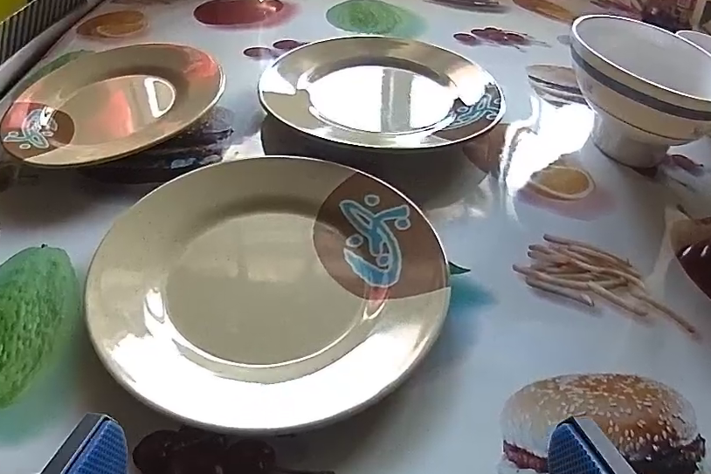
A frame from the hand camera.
Where, left or right, would the printed green fruit located at (x=13, y=320) be in a top-bottom flipped copy of the picture? Answer: left
Tapping the printed green fruit located at (x=13, y=320) on its left edge sends it which way, toward the centre or away from the centre of the image? Answer: toward the centre
